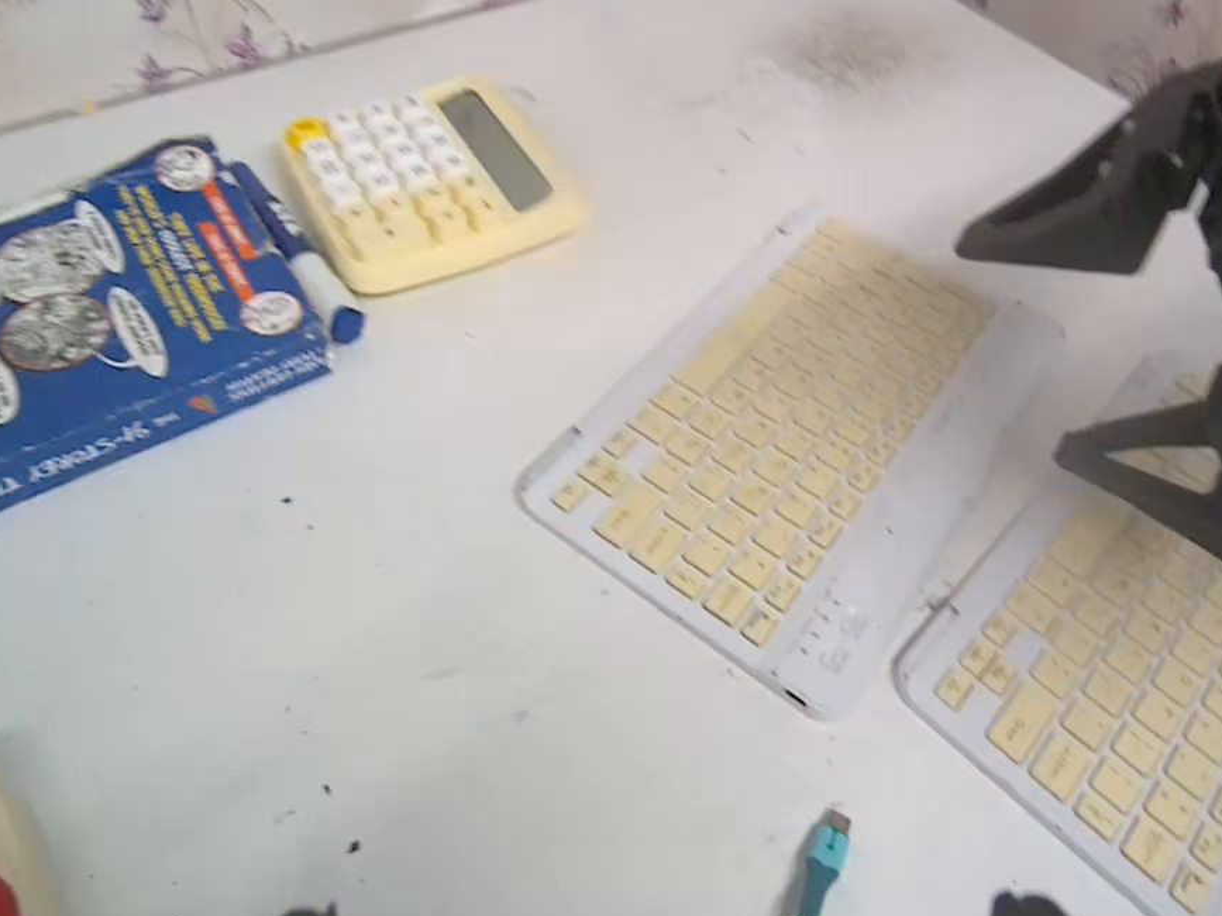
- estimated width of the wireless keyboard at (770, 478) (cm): 14.6
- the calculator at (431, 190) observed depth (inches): 17.8
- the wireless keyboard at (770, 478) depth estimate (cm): 38.6
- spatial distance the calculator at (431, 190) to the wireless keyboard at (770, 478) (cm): 20.9
